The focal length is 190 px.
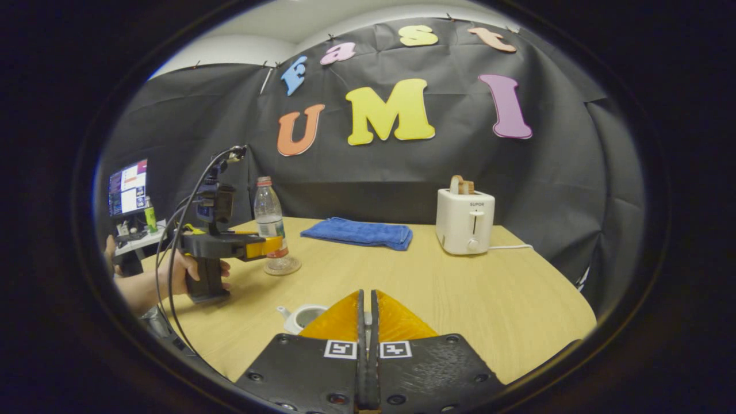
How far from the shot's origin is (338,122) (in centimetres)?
70.9

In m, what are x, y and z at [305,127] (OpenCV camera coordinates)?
(-0.319, -0.476, 0.780)

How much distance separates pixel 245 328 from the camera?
0.539 ft

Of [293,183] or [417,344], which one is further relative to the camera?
[293,183]

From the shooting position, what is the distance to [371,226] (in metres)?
0.623

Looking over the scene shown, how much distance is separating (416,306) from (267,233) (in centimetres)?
31.7

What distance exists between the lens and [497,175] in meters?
0.494

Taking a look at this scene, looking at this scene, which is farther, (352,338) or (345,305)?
(345,305)

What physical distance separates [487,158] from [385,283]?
532 millimetres

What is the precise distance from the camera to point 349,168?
0.715m

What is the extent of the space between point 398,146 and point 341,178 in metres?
0.272

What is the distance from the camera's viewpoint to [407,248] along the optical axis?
476mm

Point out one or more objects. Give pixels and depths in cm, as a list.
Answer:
- worktop (460,293): 25.6 cm

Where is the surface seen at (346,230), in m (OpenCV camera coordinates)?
(-0.075, 0.066, 0.586)

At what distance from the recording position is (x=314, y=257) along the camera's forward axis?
42.7 centimetres

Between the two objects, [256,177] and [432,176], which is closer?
[432,176]

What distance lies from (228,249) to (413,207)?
23.09 inches

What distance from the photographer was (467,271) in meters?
0.325
